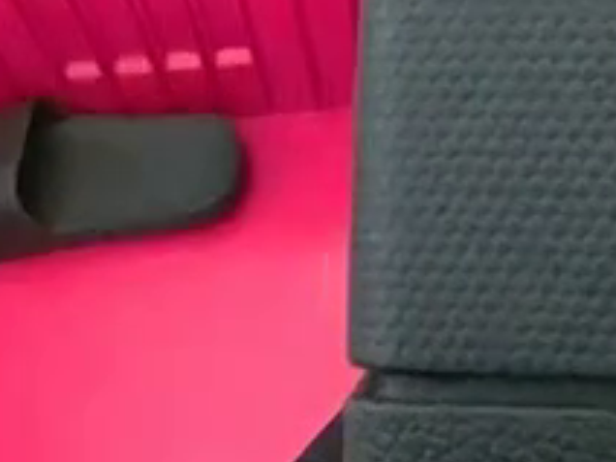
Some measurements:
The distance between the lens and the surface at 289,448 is 525 mm.
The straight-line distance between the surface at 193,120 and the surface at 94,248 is 104 mm.
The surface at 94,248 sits 612 mm from the camera.
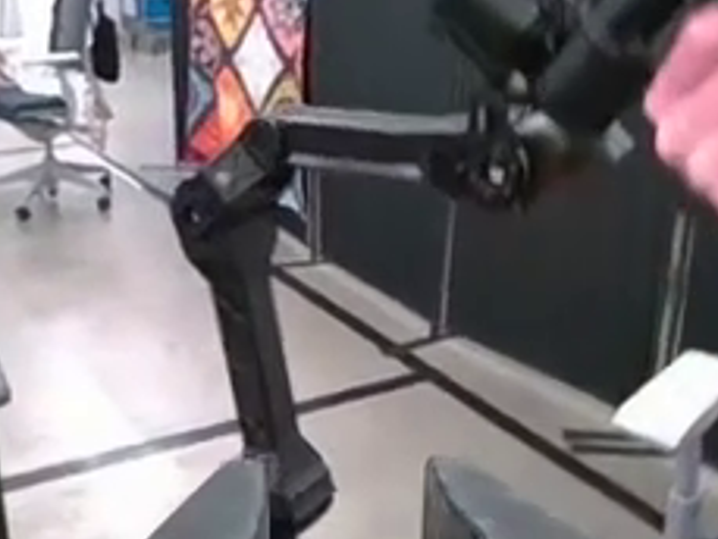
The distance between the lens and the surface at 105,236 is 4487 mm.
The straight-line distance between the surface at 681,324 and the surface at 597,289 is 304 mm.
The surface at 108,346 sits 3430 mm from the camera.
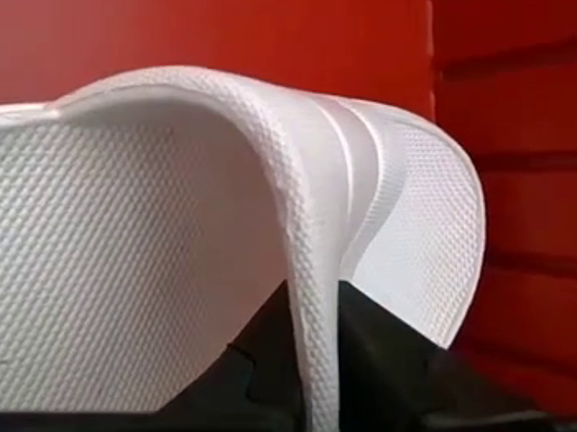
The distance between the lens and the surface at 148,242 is 111 mm.
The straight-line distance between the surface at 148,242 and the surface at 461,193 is 106 mm.
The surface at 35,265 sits 104 mm from the camera.
